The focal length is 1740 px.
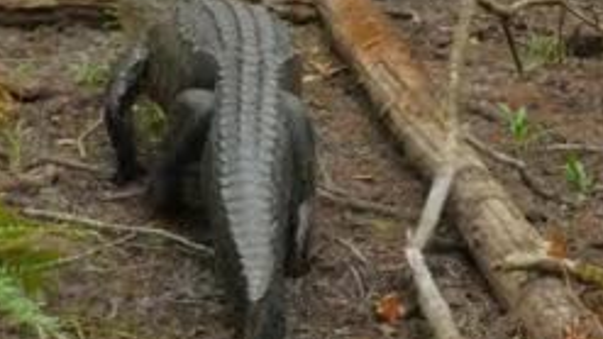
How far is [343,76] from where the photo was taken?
5743 mm

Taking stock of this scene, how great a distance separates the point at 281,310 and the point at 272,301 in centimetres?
4

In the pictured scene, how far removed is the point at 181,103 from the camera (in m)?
4.67

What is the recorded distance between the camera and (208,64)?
15.7 feet

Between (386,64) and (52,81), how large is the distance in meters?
1.08

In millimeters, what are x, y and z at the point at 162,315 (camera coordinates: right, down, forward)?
(-323, 340, 4046)

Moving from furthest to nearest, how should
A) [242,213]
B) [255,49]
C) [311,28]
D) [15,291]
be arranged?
[311,28] > [255,49] > [242,213] > [15,291]

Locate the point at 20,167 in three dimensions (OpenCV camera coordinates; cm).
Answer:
(-79, -1, 486)

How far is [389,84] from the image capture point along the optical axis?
17.4 ft

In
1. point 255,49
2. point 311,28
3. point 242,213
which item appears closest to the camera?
point 242,213

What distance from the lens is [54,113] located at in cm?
536

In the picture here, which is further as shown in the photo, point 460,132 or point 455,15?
point 455,15

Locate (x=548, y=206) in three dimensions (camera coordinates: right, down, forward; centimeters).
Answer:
(66, 10, 474)

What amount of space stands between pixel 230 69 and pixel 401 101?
721 millimetres

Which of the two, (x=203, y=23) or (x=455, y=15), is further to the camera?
(x=455, y=15)

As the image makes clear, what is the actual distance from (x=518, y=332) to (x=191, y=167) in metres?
1.14

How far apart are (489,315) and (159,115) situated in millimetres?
1622

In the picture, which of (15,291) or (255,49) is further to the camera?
(255,49)

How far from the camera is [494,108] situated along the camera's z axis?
540 centimetres

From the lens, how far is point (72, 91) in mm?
5522

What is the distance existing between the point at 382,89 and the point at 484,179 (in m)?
0.85

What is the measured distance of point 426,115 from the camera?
5.08m

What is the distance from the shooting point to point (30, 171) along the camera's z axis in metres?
4.86
